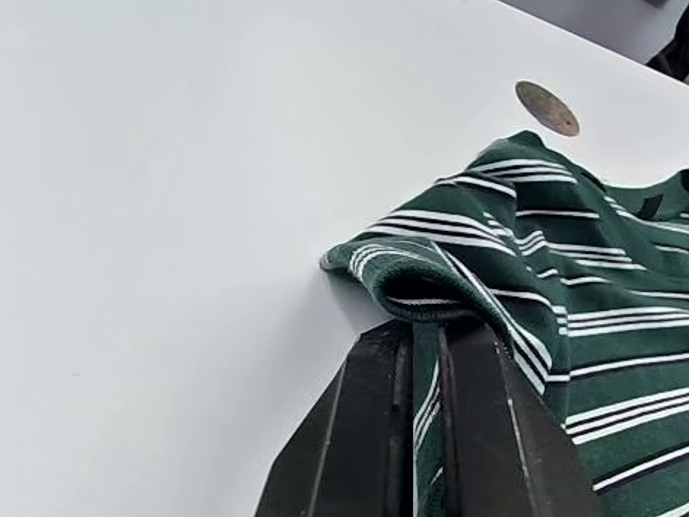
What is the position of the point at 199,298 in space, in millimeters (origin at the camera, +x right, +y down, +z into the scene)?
(-49, 14, 155)

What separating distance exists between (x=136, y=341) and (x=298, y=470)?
0.322ft

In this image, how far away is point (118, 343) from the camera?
137 millimetres

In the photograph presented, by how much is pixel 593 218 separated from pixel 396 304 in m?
0.176

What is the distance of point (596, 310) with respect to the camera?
19.1 centimetres

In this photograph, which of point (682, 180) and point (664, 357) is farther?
point (682, 180)

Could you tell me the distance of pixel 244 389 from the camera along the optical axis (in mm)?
140

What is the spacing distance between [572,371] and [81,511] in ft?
0.529

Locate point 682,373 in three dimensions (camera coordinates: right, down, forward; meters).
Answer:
(0.150, 0.050, 0.179)

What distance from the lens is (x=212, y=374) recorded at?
0.459 feet

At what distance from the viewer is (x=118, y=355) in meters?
0.135

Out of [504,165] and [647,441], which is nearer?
[647,441]

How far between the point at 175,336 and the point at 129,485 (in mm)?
45

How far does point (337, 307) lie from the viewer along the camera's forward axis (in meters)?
0.168

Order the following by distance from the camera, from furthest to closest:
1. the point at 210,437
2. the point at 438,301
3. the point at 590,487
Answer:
the point at 210,437 → the point at 438,301 → the point at 590,487

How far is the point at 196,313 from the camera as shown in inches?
5.97

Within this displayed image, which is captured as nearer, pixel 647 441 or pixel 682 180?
pixel 647 441

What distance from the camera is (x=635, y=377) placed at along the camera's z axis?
0.168 meters

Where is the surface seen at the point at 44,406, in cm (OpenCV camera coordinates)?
(-7.8, 3.9, 12.1)

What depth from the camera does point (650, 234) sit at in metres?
0.245

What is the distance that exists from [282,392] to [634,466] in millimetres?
129

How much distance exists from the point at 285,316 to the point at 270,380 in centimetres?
2.6

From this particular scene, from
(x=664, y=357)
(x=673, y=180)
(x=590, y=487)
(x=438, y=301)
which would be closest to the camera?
(x=590, y=487)
